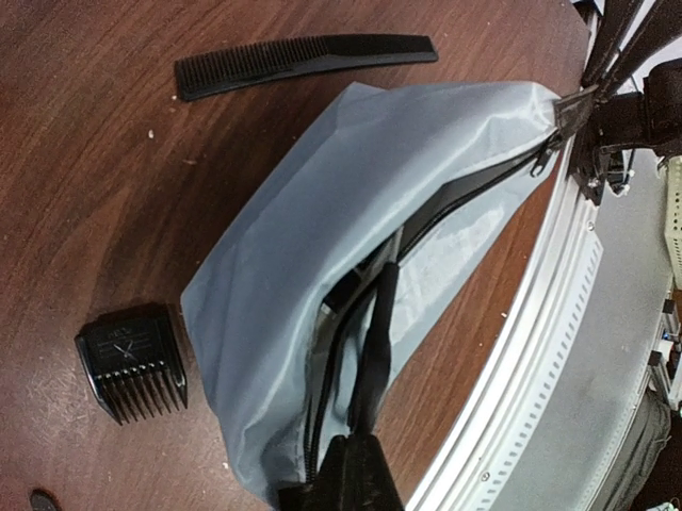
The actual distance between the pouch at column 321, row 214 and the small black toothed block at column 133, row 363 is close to 11.5 cm.
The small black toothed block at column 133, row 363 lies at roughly 14.3 cm from the camera.
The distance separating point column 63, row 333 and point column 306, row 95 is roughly 17.8 cm.
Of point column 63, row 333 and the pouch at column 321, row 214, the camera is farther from point column 63, row 333.
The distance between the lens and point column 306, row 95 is 18.1 cm.
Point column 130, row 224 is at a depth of 14.7 cm.
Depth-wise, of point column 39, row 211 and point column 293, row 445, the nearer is point column 293, row 445.
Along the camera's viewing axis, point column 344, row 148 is 12.6 cm out.
